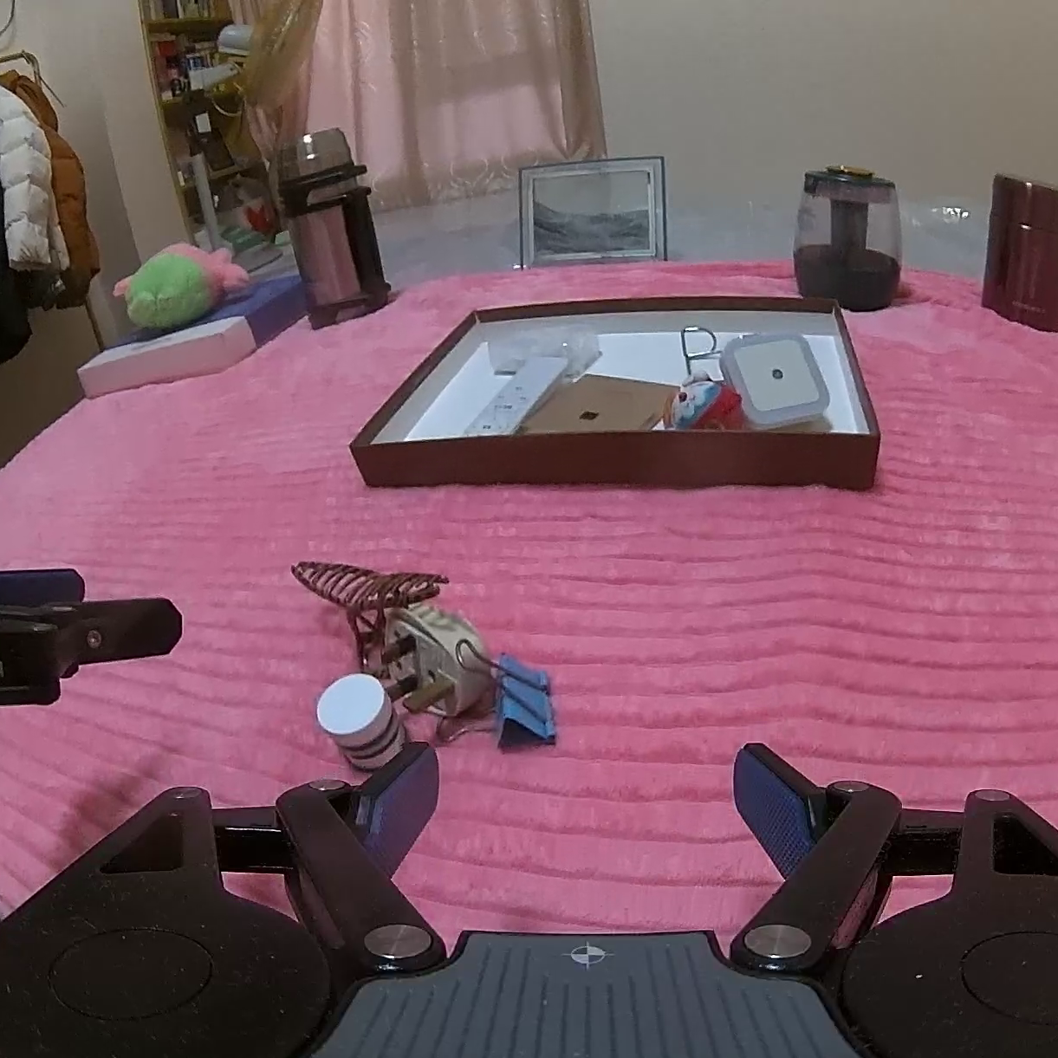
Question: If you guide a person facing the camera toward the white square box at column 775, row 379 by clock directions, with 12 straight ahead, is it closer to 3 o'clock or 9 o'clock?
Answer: 9 o'clock

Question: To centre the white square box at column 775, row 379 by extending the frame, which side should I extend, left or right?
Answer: right

